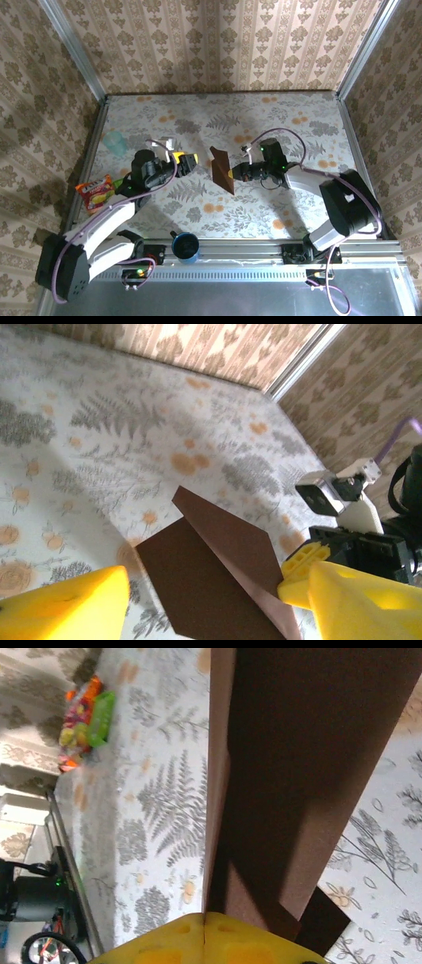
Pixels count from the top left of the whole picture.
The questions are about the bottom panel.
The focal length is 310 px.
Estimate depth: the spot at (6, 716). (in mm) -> 577mm
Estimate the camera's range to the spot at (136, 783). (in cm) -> 34.7cm
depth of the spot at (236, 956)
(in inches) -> 2.7in
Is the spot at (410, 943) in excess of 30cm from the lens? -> no
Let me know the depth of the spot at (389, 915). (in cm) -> 13.7cm
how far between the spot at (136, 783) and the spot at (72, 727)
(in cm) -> 22.6cm
